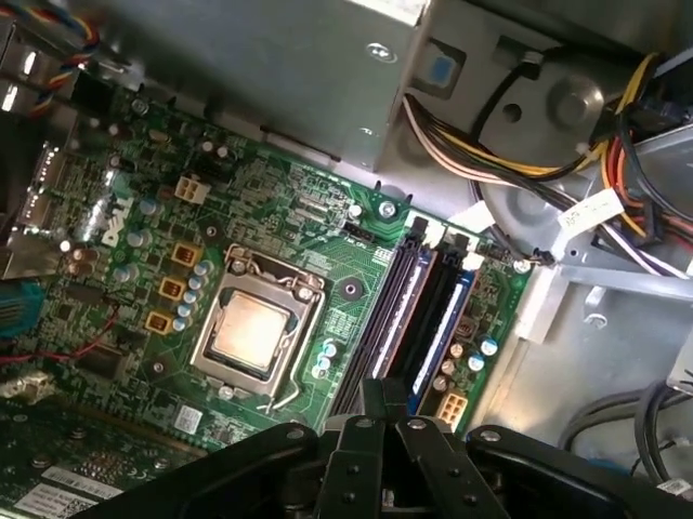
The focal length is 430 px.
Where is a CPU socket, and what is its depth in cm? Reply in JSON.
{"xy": [263, 314], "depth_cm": 21.0}
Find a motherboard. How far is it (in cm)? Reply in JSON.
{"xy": [232, 283], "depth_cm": 21.0}
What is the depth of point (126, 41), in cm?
15.5
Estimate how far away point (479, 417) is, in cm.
22.7
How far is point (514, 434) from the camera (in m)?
0.108
